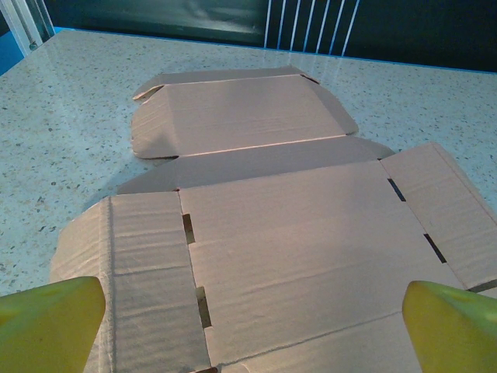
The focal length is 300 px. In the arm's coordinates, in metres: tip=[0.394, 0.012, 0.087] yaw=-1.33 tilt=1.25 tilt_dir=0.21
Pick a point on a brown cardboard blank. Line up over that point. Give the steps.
Brown cardboard blank: at (295, 249)
Going straight down, the gripper lands at: (240, 355)
Error right in the picture ≈ 0.029 m
Error up in the picture ≈ 0.055 m
Picture right, in the arm's axes = (cos(yaw), sin(yaw)) = (cos(-1.33), sin(-1.33)) = (0.238, -0.971)
Picture up, in the arm's axes = (-sin(yaw), cos(yaw)) = (0.971, 0.238)
Move = error right * picture right + error up * picture up = 0.029 * (0.238, -0.971) + 0.055 * (0.971, 0.238) = (0.060, -0.015) m
Goal = tip + move = (0.394, 0.012) + (0.060, -0.015) = (0.454, -0.003) m
Distance to move = sqrt(0.060^2 + (-0.015)^2) = 0.062 m
Lined up already (within 0.02 m)? 0.062 >= 0.02, so no
